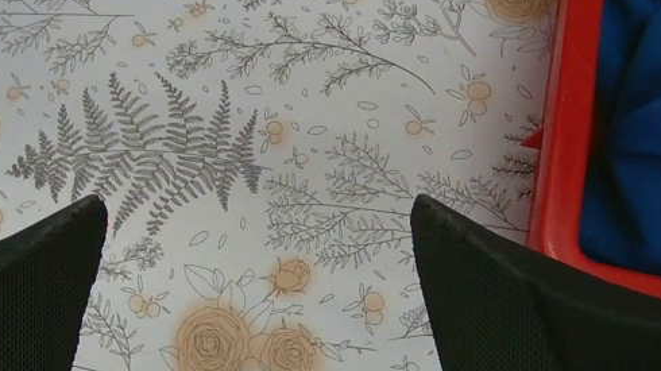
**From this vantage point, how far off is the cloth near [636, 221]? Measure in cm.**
~22.2 cm.

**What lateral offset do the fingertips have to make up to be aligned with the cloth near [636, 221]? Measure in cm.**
Right by 16.0 cm.

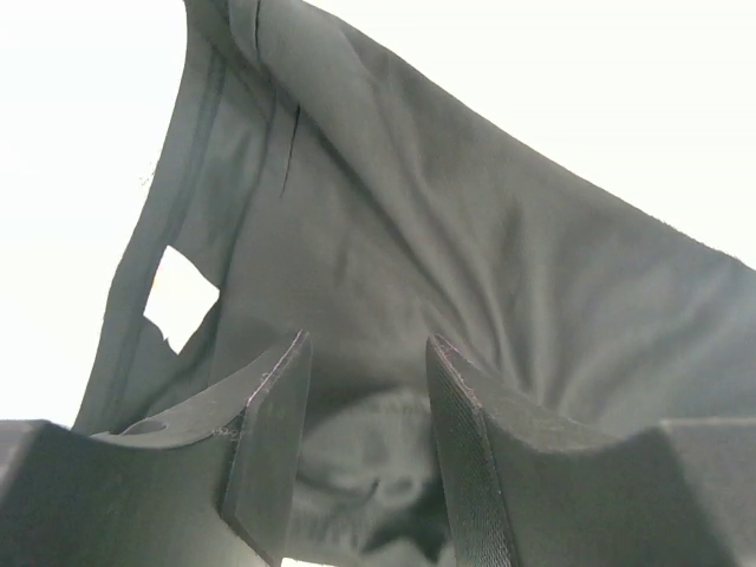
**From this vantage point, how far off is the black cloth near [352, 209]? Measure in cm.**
~17.1 cm.

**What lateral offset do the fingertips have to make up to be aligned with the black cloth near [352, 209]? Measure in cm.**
Left by 0.5 cm.

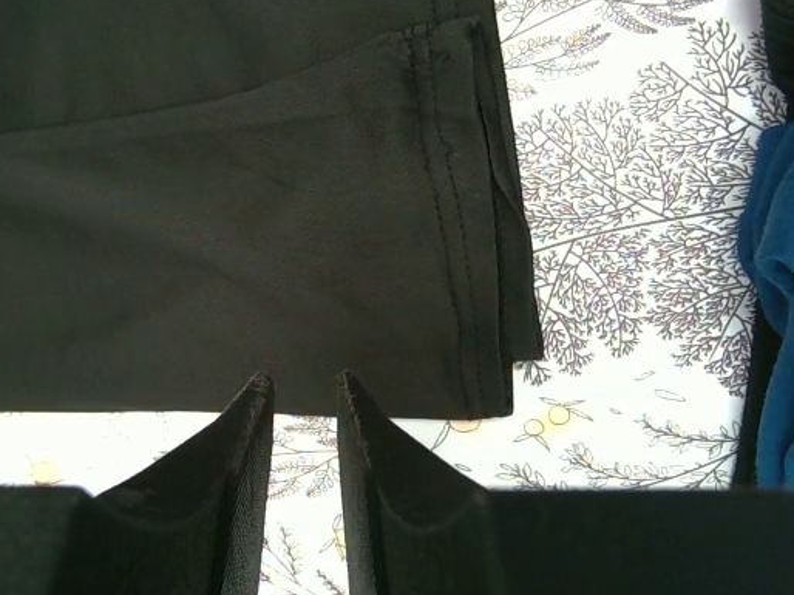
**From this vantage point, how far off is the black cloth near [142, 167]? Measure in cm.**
~21.8 cm.

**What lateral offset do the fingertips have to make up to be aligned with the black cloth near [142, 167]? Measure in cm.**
Left by 5.9 cm.

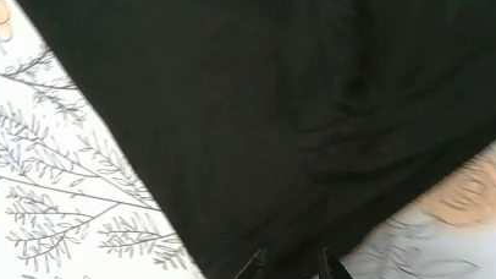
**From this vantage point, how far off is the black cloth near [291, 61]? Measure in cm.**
~16.0 cm.

